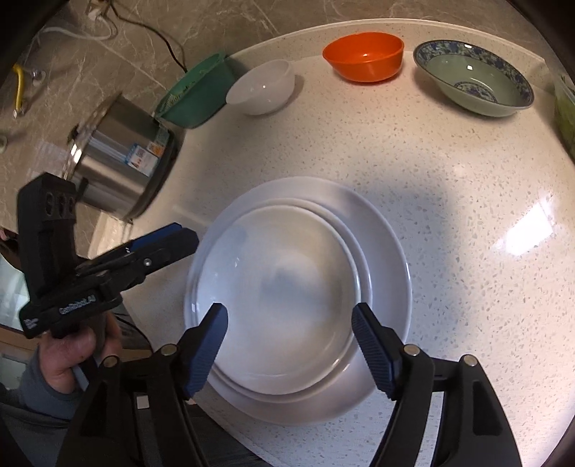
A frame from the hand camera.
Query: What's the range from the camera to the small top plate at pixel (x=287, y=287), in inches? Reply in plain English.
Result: The z-distance from the camera to the small top plate at pixel (x=287, y=287) is 7.3 inches.
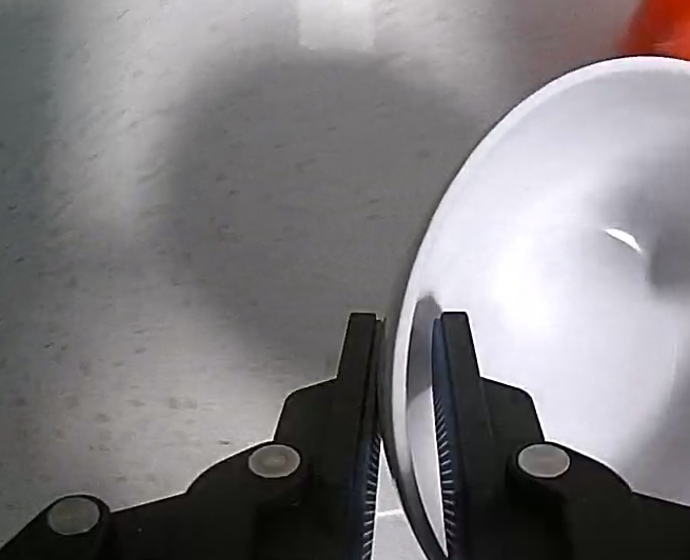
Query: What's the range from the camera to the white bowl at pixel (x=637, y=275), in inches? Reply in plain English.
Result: The z-distance from the camera to the white bowl at pixel (x=637, y=275) is 6.1 inches.
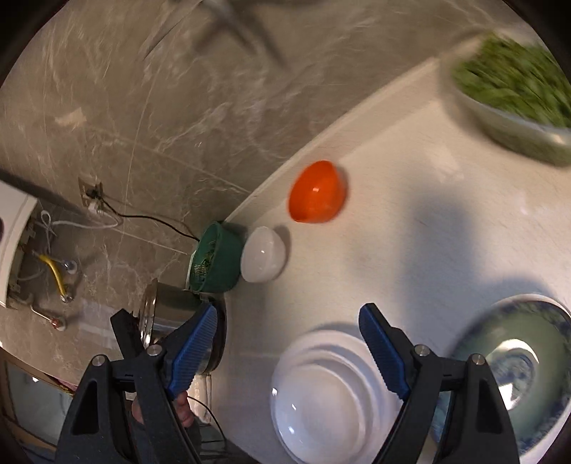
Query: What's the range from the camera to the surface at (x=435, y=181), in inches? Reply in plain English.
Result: The z-distance from the camera to the surface at (x=435, y=181) is 8.8 inches.
